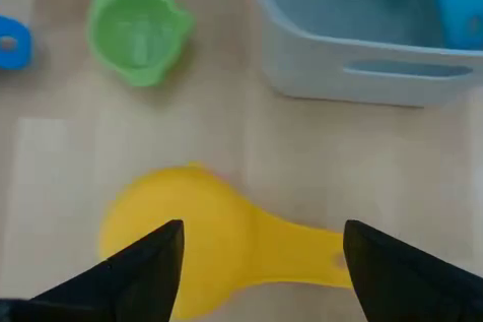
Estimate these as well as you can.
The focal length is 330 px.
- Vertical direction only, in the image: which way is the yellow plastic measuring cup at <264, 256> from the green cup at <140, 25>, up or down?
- Down
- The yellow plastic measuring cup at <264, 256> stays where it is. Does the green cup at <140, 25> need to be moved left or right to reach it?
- Right
